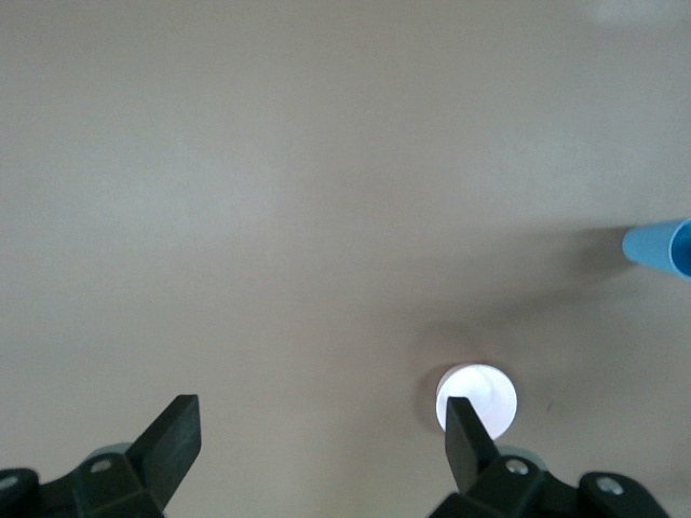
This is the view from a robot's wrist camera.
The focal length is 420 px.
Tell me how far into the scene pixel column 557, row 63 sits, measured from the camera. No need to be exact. 60 cm
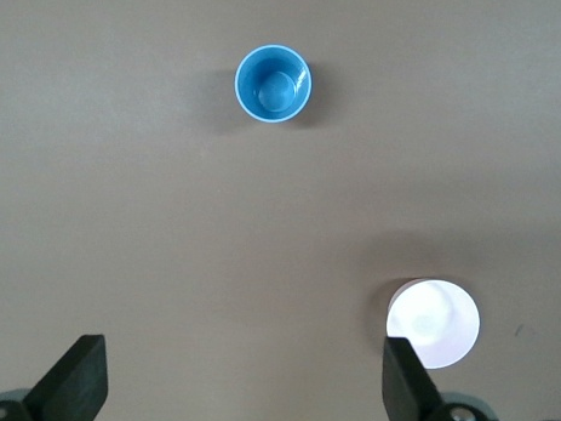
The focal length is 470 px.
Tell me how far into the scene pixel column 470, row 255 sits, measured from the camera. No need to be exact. 63 cm
